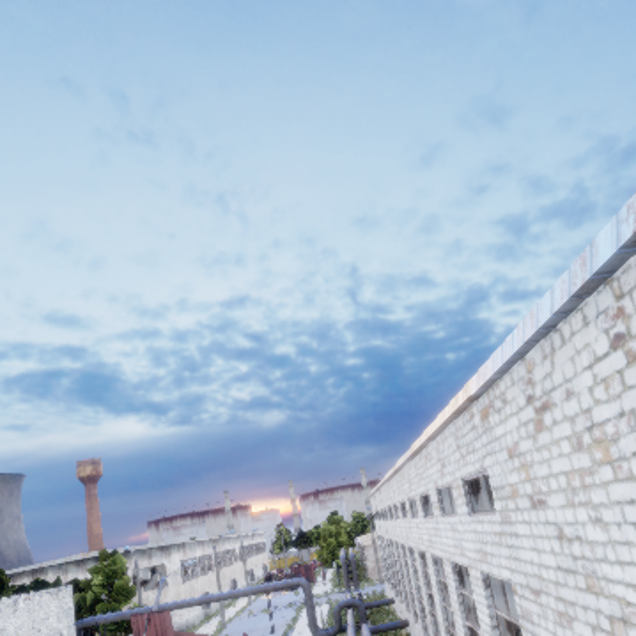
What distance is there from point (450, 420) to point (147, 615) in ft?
83.8

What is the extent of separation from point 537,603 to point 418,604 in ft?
74.4

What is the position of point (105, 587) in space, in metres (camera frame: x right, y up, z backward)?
(-17.24, -22.29, -45.53)

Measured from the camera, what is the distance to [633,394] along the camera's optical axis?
5898 millimetres

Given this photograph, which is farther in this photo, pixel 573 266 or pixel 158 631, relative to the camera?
pixel 158 631

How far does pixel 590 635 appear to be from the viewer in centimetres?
749

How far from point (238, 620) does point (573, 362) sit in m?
66.1

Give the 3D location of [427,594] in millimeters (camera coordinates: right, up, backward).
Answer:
(5428, -13727, -25766)

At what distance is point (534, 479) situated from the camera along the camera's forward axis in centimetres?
924

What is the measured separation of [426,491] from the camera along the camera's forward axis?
21.3 m

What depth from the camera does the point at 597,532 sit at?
7001mm

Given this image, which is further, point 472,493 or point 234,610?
point 234,610

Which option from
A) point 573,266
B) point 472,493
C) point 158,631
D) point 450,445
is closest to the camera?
point 573,266

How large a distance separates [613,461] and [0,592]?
174 ft

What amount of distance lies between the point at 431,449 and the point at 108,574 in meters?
37.9

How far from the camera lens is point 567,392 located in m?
7.58

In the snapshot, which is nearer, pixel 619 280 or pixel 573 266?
pixel 619 280

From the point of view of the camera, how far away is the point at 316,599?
67.4 metres

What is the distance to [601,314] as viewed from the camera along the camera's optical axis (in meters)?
6.48

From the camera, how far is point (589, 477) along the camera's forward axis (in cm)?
714

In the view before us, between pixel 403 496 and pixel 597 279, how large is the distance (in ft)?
83.6

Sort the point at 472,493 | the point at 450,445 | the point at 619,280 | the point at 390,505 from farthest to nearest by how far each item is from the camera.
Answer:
the point at 390,505
the point at 450,445
the point at 472,493
the point at 619,280

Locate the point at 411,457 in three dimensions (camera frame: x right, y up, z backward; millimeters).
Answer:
(4043, -6063, -23178)
